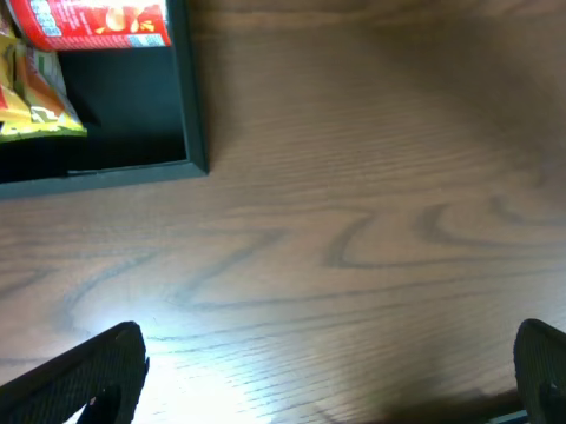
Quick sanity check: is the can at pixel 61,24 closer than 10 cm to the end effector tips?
no
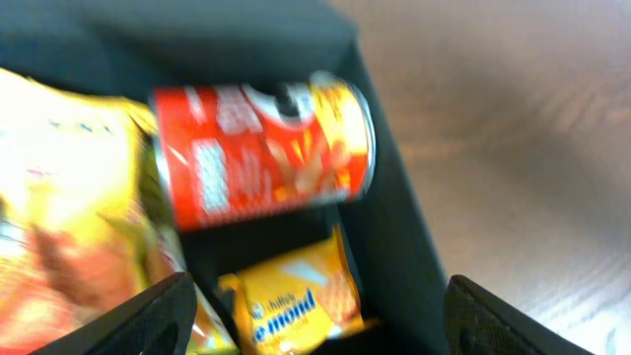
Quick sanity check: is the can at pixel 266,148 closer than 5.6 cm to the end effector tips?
no
